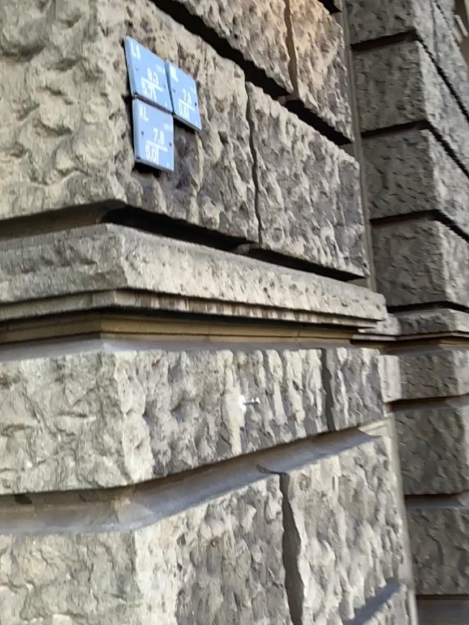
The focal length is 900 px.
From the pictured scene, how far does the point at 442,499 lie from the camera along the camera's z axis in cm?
478

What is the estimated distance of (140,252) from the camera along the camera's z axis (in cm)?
174

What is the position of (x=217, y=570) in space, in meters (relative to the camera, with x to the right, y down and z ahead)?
(-0.03, 0.52, 1.84)

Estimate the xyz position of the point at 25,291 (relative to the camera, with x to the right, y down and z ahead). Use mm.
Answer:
(-376, -39, 1627)

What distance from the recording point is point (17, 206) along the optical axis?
168 centimetres

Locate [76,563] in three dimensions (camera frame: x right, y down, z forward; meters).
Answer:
(-0.27, 0.43, 1.57)

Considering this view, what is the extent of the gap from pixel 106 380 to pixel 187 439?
0.94 ft

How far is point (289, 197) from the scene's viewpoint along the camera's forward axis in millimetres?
2544

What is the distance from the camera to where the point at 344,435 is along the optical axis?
112 inches

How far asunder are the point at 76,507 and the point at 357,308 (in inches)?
60.6

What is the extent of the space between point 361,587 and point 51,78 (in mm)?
1802

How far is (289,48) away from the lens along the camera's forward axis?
2.80 meters

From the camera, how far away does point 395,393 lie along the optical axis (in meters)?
4.71

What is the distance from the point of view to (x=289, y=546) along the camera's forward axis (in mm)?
2223

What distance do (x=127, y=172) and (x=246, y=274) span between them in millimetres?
532

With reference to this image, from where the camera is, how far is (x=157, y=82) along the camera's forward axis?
1815 millimetres
